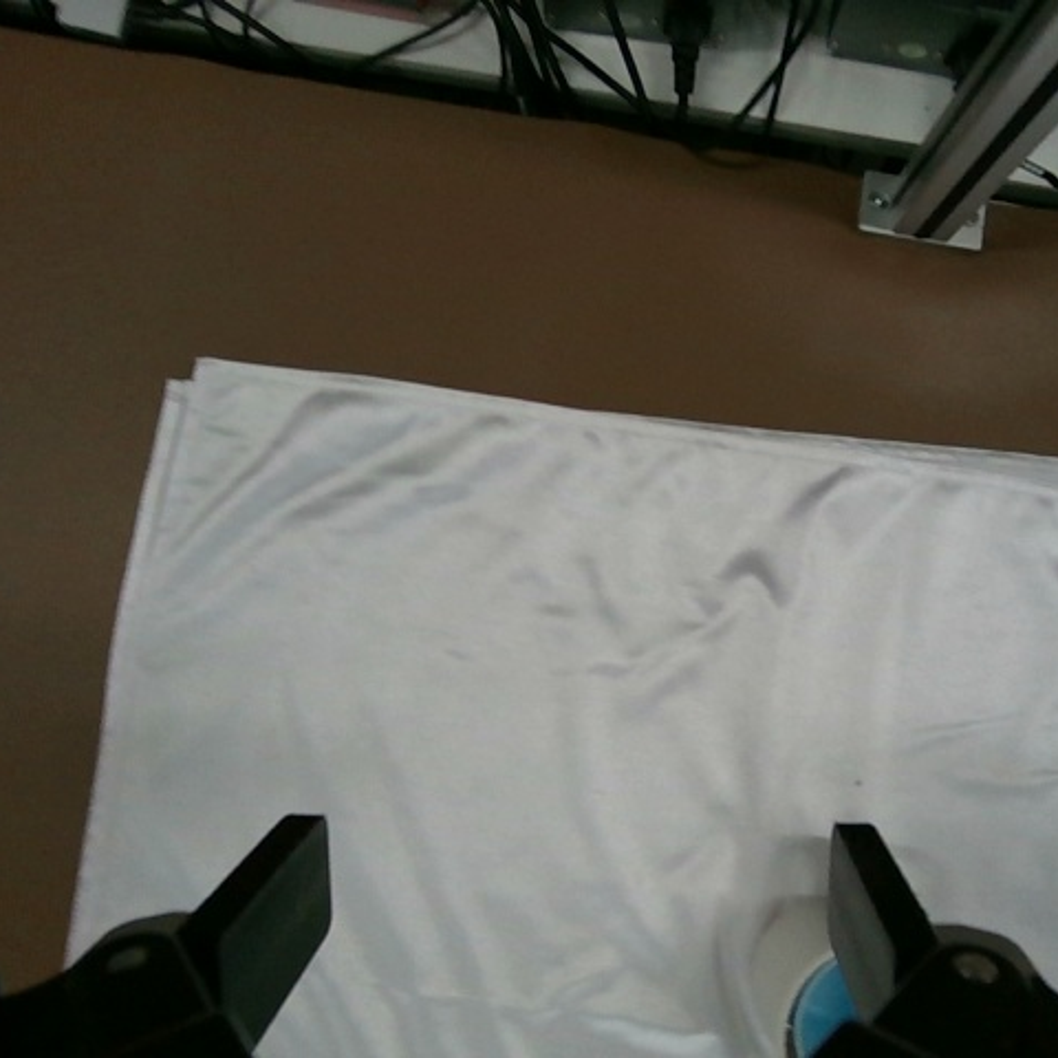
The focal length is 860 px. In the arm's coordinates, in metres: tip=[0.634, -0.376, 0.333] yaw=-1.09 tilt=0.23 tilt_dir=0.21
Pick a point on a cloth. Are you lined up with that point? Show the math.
Cloth: pixel (580, 666)
Going straight down, the gripper lands at: (583, 723)
Offset right in the picture ≈ -0.001 m
Offset up in the picture ≈ 0.032 m
Picture right, in the arm's axes = (cos(yaw), sin(yaw)) = (cos(-1.09), sin(-1.09)) = (0.462, -0.887)
Picture up, in the arm's axes = (-sin(yaw), cos(yaw)) = (0.887, 0.462)
Move = offset right * picture right + offset up * picture up = -0.001 * (0.462, -0.887) + 0.032 * (0.887, 0.462) = (0.028, 0.016) m
Goal = tip + move = (0.634, -0.376) + (0.028, 0.016) = (0.662, -0.360) m
Length of the move = sqrt(0.028^2 + 0.016^2) = 0.032 m
Lined up (within 0.02 m)? 0.032 >= 0.02, so no
